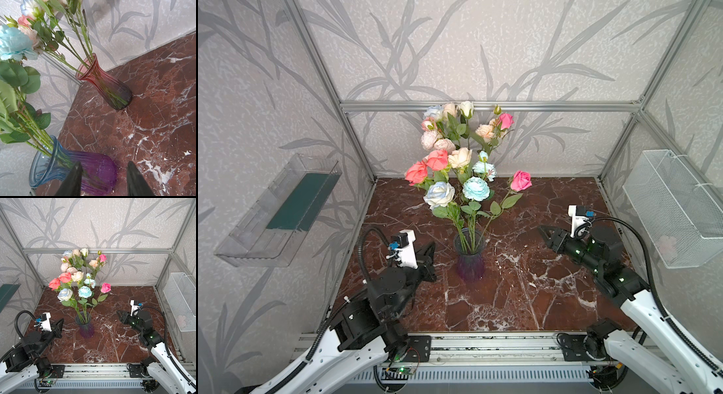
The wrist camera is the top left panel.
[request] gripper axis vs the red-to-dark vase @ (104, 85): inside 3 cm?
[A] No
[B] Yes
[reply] A
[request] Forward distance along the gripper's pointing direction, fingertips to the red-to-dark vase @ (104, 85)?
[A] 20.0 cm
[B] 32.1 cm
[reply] B
